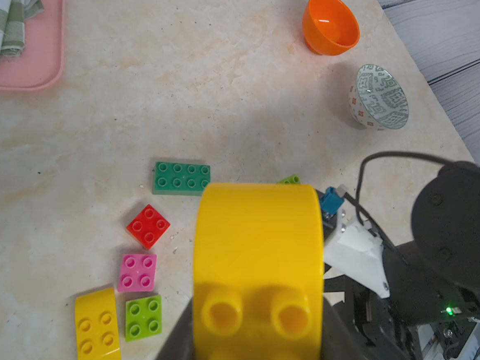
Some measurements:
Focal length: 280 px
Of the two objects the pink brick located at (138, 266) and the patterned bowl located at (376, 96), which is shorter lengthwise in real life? The pink brick
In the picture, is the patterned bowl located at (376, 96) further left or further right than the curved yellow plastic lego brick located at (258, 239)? Right
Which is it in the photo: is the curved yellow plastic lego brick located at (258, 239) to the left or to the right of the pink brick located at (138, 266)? Right
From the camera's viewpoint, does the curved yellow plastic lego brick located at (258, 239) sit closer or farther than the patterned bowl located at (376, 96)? Closer
